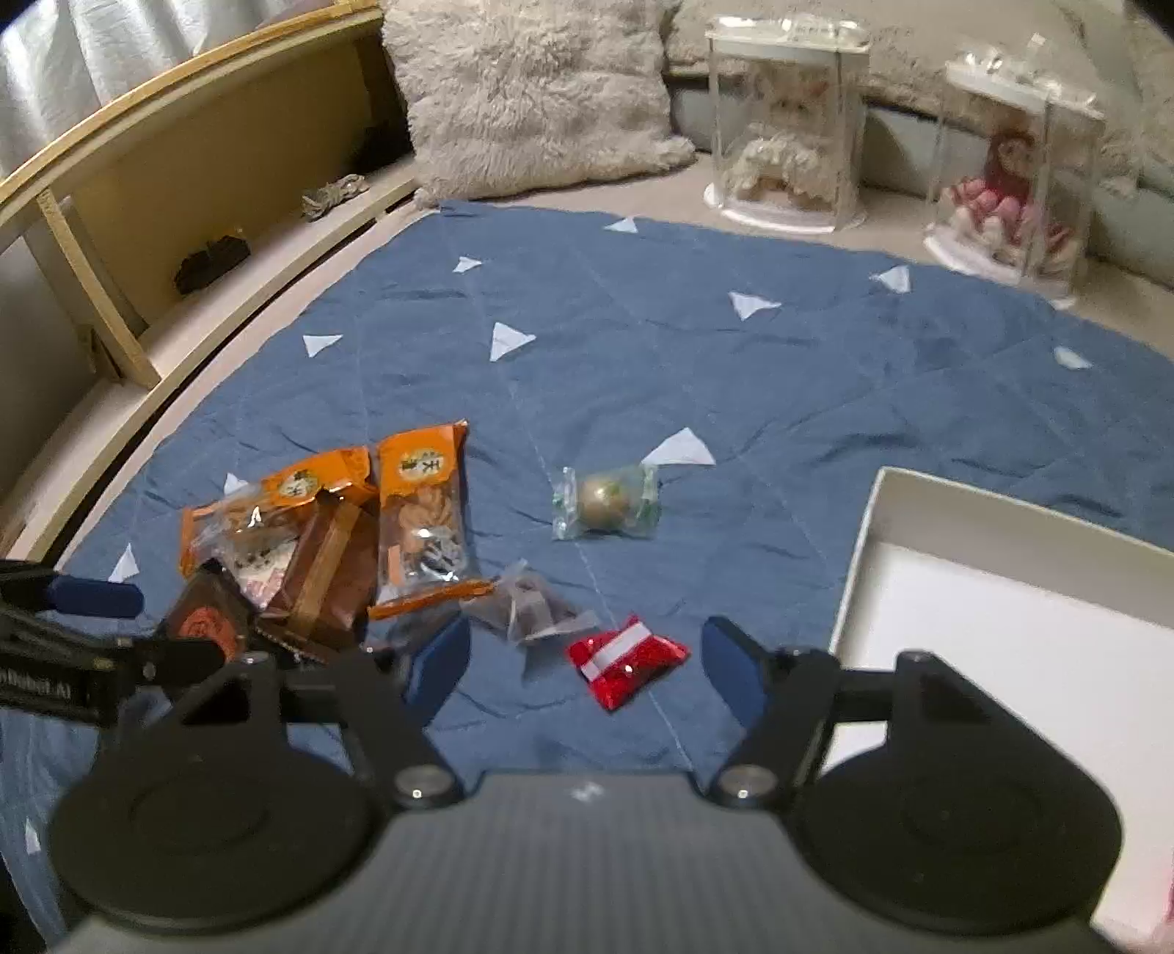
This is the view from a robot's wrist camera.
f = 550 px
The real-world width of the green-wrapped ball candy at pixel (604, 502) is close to 34 mm.
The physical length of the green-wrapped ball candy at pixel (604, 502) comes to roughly 59 mm.
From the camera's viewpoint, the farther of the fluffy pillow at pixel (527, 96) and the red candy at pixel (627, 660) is the fluffy pillow.
